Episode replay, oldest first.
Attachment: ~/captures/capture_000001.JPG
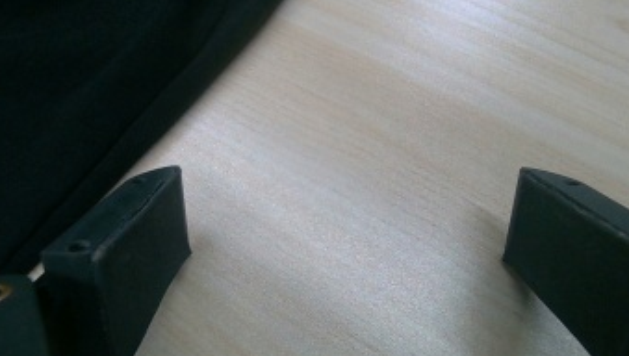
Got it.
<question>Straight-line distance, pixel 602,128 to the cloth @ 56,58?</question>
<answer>18.1 cm</answer>
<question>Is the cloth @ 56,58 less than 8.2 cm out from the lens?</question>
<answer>no</answer>
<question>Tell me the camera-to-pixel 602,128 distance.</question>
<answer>12.7 cm</answer>
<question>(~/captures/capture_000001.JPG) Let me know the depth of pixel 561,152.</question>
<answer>12.4 cm</answer>
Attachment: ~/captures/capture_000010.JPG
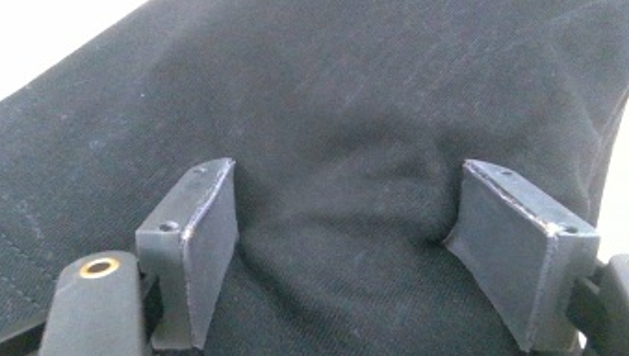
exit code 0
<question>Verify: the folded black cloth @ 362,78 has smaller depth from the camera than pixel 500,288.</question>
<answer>no</answer>
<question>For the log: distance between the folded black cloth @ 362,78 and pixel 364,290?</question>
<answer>8.1 cm</answer>
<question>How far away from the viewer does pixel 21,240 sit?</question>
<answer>10.5 cm</answer>
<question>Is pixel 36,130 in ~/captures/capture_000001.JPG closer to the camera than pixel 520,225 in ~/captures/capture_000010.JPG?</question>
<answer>no</answer>
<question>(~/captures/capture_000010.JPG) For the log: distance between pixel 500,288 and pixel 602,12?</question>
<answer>14.7 cm</answer>
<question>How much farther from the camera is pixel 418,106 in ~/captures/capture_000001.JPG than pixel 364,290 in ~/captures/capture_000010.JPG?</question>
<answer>3.3 cm</answer>
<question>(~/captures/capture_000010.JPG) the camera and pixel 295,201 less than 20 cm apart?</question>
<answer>yes</answer>
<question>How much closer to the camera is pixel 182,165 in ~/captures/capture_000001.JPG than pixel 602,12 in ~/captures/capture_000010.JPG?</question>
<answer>4.7 cm</answer>
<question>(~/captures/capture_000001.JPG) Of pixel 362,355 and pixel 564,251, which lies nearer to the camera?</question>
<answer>pixel 564,251</answer>
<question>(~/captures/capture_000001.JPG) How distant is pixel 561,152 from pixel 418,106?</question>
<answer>4.5 cm</answer>
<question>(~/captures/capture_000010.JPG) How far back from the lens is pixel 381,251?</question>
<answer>10.8 cm</answer>
